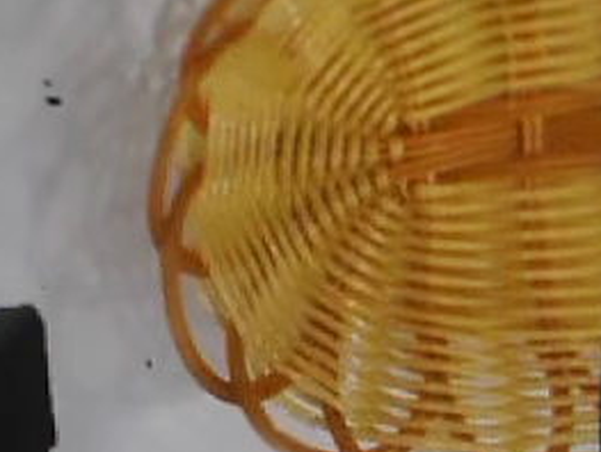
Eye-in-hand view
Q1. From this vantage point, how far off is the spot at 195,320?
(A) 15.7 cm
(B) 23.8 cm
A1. B

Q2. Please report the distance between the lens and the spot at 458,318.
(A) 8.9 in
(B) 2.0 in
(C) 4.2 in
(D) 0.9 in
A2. A

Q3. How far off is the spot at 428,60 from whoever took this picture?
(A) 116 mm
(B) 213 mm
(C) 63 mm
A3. B

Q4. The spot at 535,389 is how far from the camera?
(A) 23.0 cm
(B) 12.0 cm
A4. A

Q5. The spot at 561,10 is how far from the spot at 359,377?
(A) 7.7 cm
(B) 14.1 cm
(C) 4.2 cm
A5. A

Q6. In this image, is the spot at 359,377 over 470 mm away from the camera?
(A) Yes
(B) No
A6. B

